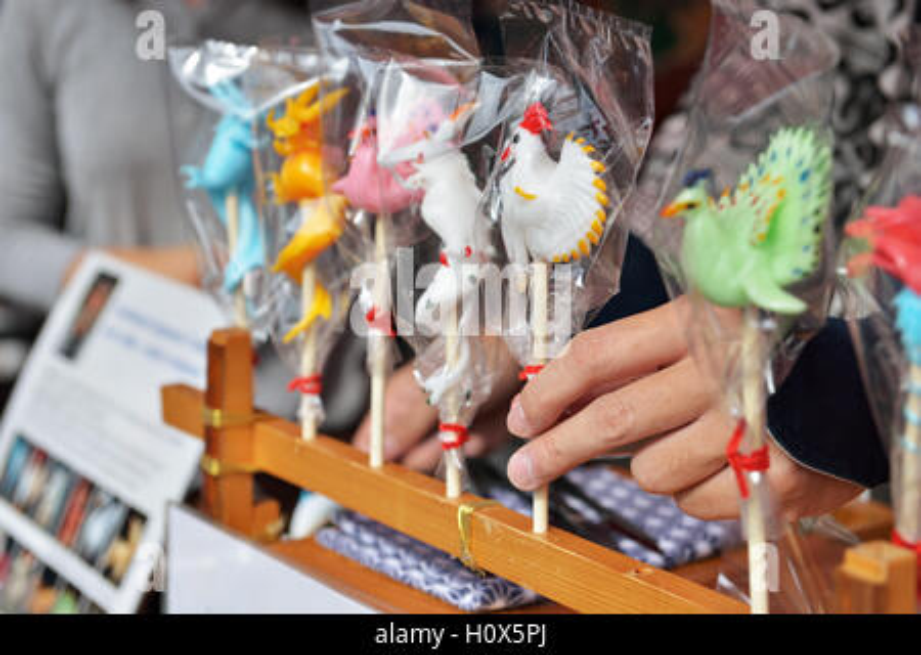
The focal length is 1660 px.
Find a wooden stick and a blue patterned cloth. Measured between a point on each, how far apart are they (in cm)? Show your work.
Wooden stick: pixel (754, 443), depth ≈ 80.9 cm
Blue patterned cloth: pixel (500, 590), depth ≈ 99.1 cm
Gap across the image ≈ 15.7 cm
Depth gap = 99.1 - 80.9 = 18.2 cm
Straight-line distance = √(gap across the image² + depth gap²) = √(15.7² + 18.2²) = 24.0 cm
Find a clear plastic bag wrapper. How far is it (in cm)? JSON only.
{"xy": [455, 228], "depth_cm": 91.1}
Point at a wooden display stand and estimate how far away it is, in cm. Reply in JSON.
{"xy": [400, 510], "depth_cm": 99.2}
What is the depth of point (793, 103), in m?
0.803
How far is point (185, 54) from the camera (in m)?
1.113
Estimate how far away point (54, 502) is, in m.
1.389
